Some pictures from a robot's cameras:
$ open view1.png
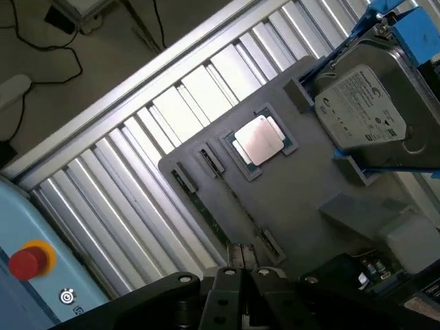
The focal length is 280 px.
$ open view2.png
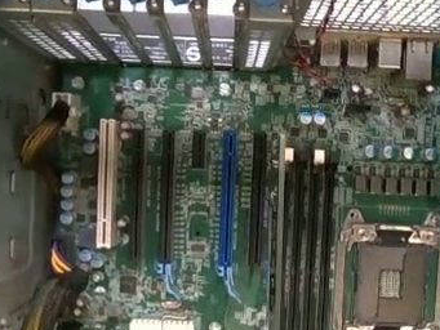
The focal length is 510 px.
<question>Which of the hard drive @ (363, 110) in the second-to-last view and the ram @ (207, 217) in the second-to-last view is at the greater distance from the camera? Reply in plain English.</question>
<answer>The ram is the more distant one.</answer>
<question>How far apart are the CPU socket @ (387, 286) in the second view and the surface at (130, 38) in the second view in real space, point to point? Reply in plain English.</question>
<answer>Estimated: 23.3 centimetres.</answer>
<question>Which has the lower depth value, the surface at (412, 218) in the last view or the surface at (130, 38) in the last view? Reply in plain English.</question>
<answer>The surface at (130, 38) in the last view, by the look of it.</answer>
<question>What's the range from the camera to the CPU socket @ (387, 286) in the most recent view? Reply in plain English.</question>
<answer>I'd estimate 34.3 centimetres.</answer>
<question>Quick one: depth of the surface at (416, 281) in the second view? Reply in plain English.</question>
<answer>Roughly 34.3 centimetres.</answer>
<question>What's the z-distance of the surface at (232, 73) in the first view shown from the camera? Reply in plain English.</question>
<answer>About 30.6 centimetres.</answer>
